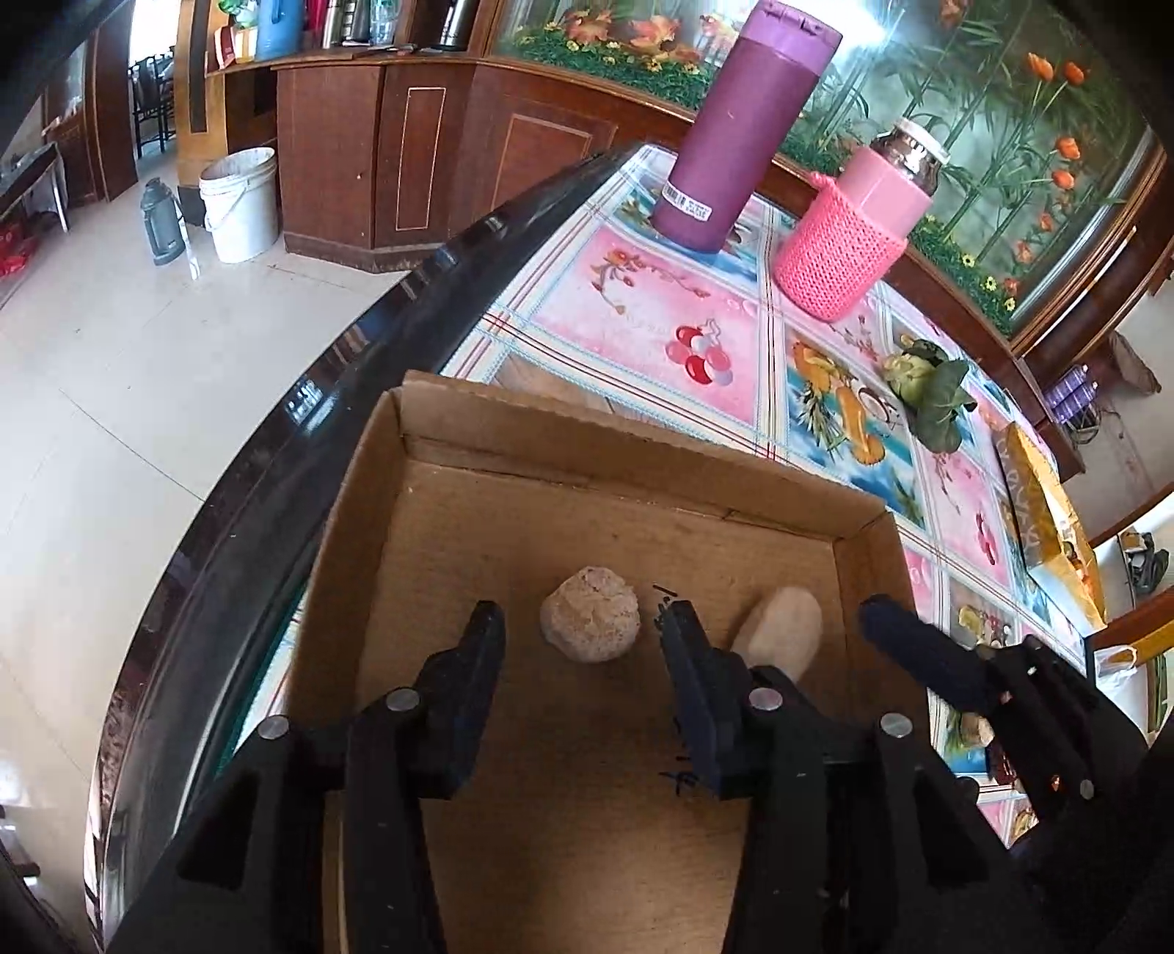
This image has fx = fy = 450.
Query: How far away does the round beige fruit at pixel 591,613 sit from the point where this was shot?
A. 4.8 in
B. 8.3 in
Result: A
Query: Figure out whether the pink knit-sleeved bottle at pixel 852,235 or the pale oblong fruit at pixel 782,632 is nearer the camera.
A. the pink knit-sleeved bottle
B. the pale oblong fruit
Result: B
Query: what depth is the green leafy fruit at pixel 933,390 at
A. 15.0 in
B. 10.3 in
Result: B
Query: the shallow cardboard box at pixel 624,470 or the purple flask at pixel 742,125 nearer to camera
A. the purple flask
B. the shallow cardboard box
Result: B
